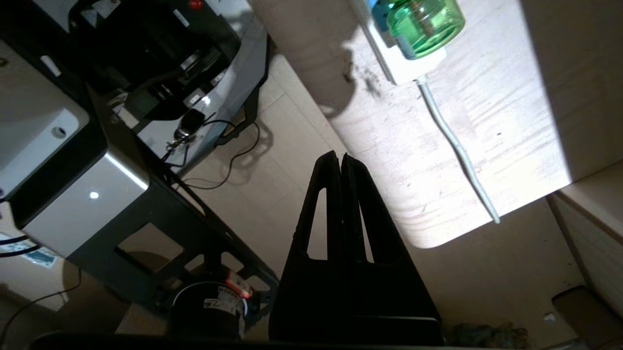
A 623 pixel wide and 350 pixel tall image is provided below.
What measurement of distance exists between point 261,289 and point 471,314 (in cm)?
171.2

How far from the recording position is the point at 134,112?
1.028m

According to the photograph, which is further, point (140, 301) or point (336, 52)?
point (140, 301)

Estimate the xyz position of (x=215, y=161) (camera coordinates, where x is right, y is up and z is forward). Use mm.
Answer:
(-400, 62, 1308)

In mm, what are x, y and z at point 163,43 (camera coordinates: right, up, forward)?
(-408, 368, 859)

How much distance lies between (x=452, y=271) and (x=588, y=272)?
0.589 metres

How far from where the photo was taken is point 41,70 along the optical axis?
1.000 feet

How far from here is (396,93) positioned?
328 millimetres

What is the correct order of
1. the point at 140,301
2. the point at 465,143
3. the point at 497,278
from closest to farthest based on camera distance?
1. the point at 465,143
2. the point at 140,301
3. the point at 497,278

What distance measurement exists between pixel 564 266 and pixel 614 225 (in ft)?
5.133

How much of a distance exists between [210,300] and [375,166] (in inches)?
9.72

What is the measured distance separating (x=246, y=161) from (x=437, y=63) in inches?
42.11

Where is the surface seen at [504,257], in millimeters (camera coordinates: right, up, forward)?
(936, -394, 1503)

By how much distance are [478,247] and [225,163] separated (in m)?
1.231

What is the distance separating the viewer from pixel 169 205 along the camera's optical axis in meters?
0.356

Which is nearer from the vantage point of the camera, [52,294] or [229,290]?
[229,290]

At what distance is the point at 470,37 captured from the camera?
0.300m

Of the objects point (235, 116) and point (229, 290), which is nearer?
point (229, 290)

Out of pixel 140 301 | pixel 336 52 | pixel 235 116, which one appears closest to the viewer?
pixel 336 52

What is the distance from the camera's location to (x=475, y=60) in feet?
1.021

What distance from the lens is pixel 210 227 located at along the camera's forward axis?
376mm

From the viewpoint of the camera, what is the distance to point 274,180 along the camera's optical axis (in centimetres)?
134.1

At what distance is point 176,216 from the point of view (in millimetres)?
363
